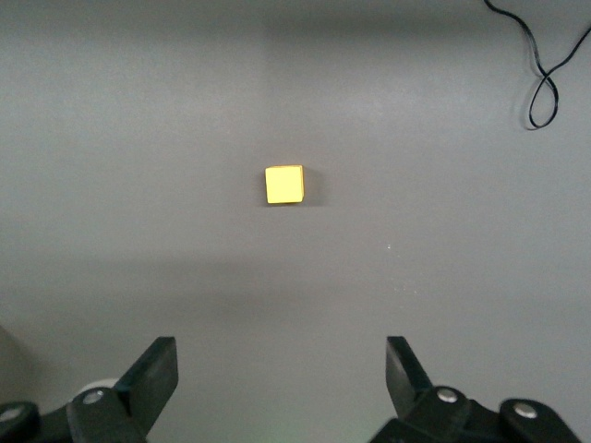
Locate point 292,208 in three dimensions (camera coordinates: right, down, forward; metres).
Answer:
(-0.009, -0.023, 0.566)

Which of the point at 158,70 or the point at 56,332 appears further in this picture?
the point at 56,332

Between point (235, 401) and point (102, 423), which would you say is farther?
point (235, 401)

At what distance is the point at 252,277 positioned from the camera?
23.27 inches

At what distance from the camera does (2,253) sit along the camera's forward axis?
0.611m

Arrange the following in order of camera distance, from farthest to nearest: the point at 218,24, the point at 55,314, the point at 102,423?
1. the point at 55,314
2. the point at 218,24
3. the point at 102,423

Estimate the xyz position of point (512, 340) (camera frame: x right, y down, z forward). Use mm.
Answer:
(353, 193, 583)

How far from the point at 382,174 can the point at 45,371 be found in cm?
69.3

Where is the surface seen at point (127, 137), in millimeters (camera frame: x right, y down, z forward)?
(-269, -136, 562)

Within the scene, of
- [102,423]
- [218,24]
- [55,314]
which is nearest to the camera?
[102,423]

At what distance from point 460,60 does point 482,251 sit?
11.40 inches

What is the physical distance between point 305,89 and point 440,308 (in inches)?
16.05

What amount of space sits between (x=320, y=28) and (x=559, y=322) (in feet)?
1.949

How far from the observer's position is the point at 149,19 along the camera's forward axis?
0.528 m

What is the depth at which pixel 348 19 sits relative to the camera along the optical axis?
512mm

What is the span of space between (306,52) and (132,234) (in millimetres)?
400

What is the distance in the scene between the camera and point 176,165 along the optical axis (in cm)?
56.5

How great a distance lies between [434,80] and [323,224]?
26.9 cm

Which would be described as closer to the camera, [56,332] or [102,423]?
[102,423]

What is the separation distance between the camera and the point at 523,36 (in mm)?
502

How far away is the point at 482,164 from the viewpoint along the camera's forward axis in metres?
0.536

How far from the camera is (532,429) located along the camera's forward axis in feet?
0.292

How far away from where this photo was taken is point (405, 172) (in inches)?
21.47
